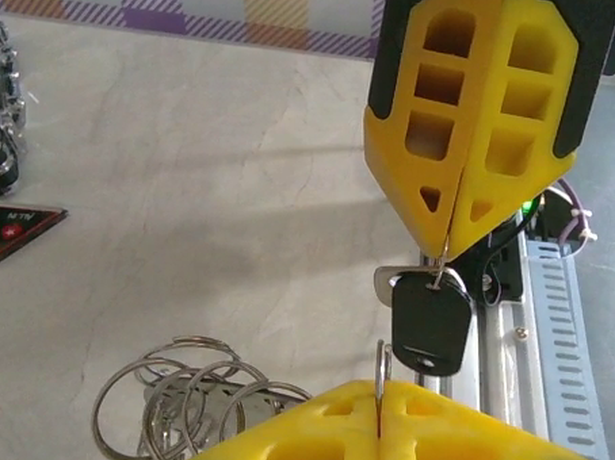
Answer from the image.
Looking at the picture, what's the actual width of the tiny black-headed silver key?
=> 2 cm
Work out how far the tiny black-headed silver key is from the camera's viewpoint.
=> 14 cm
